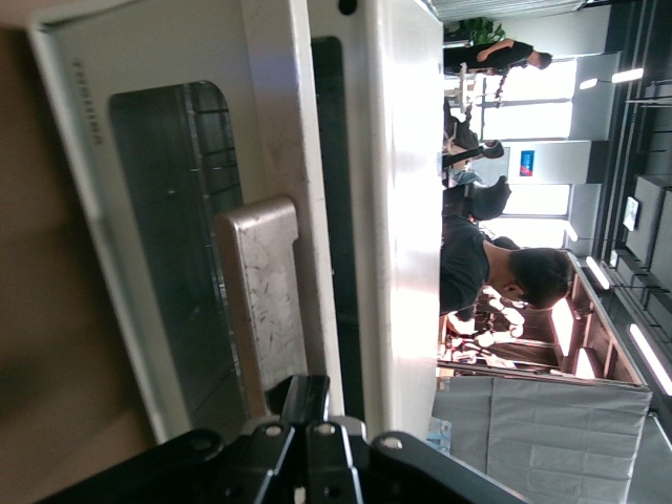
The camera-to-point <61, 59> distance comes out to 21.1 cm.
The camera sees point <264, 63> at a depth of 15.4 cm.
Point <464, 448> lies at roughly 270.6 cm from the camera.
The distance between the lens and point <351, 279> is 18.9 cm.
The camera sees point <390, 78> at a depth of 16.3 cm.
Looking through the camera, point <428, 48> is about 24.6 cm away.
